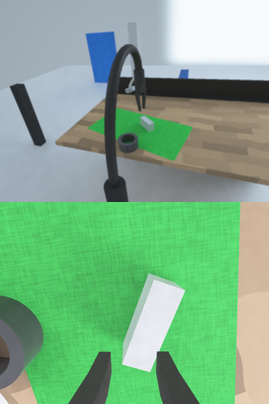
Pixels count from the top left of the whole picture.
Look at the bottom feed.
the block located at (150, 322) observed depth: 19 centimeters.
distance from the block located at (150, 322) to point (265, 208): 19 centimeters.
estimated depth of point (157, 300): 19 centimeters.
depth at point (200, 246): 22 centimeters.
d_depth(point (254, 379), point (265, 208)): 7 centimeters.
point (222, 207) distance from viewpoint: 21 centimeters.
